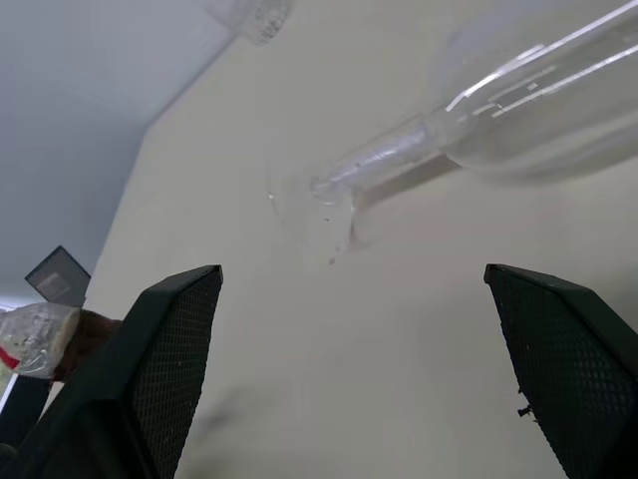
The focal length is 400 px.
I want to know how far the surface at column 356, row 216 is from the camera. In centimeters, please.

approximately 25.0 centimeters

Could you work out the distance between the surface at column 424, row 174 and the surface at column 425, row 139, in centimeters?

approximately 4.3 centimeters

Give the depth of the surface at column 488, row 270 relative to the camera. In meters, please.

approximately 0.103 meters

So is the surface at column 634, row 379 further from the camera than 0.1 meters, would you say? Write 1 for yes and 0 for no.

0

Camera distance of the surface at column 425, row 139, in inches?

approximately 7.2 inches

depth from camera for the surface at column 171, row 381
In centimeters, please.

approximately 7.0 centimeters

